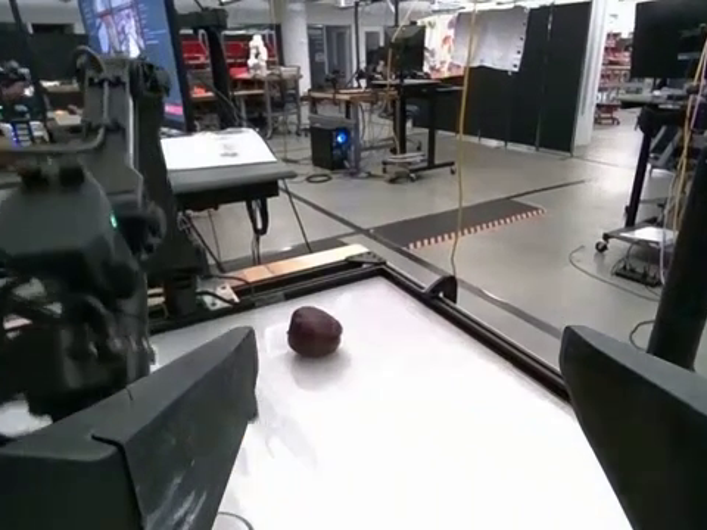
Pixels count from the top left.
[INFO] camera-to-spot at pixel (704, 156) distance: 1.30m
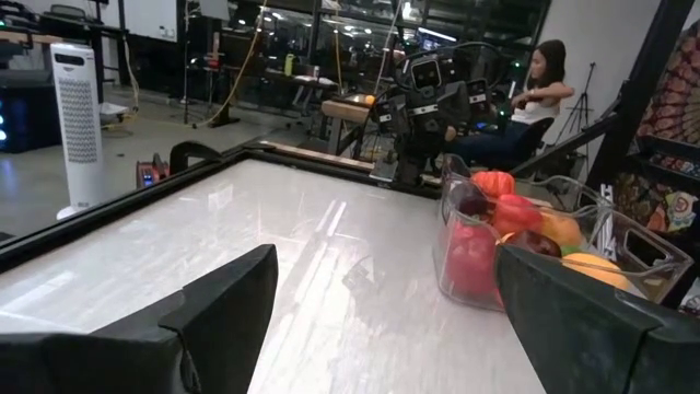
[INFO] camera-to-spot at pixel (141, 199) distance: 0.50m
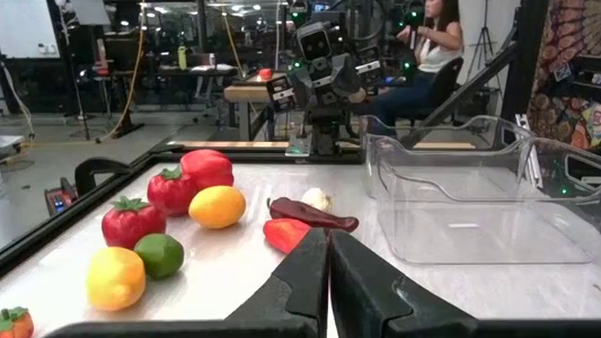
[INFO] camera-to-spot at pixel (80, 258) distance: 0.42m
